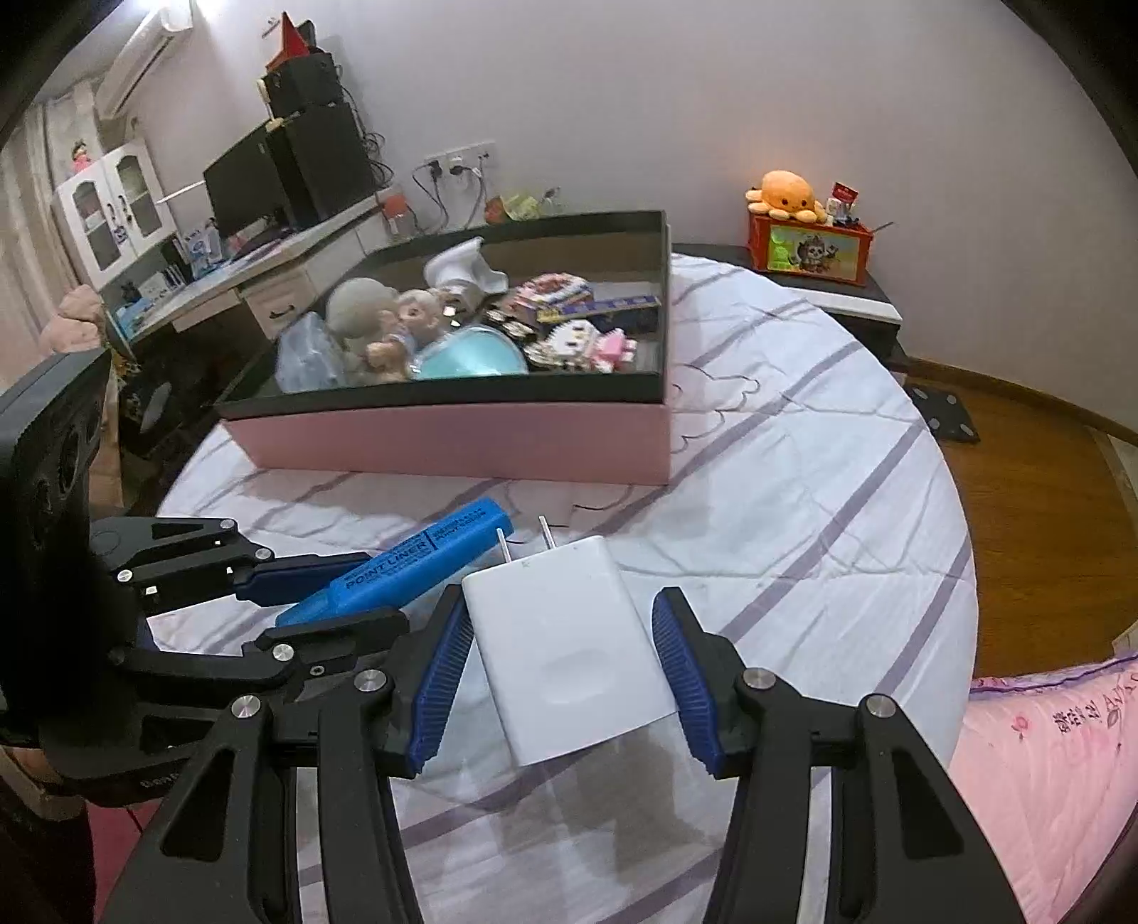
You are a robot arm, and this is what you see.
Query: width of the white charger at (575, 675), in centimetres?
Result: 4 cm
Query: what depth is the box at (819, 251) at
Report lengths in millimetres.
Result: 850 mm
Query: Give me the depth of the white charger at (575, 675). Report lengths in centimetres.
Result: 9 cm
